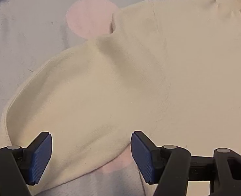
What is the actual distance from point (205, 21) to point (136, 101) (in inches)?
6.80

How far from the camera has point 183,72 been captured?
288 millimetres

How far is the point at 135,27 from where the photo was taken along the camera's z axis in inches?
11.64

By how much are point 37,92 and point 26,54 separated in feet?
0.17

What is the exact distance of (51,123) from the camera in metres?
0.23

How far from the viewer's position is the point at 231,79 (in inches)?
11.94

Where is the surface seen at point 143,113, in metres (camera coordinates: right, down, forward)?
(0.024, 0.016, 0.257)

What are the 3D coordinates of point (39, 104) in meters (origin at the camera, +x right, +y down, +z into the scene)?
(-0.079, 0.007, 0.232)

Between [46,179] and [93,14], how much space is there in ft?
0.65

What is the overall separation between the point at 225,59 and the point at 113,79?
0.16 meters

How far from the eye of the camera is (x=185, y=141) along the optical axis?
0.26m

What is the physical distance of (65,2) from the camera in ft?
0.94

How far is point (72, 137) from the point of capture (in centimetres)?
23.2

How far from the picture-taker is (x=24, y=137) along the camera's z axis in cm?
21.6

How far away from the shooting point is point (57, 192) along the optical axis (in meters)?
0.21

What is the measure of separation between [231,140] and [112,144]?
0.470ft

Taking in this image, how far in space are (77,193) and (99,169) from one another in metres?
0.03

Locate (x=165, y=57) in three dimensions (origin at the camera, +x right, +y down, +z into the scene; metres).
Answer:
(0.055, -0.047, 0.290)
